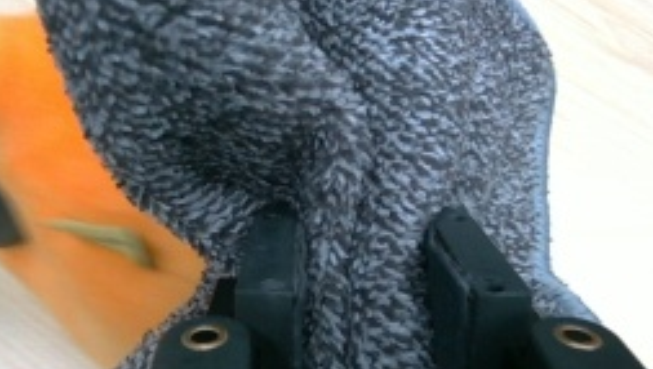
pixel x=91, y=246 range from camera (mm) = 120
pixel x=277, y=171 z-depth (mm) = 90
pixel x=600, y=169/pixel x=380, y=326 farther from lens = pixel x=600, y=169
deeper object, pixel x=158, y=101 vs pixel x=605, y=207 = pixel x=605, y=207
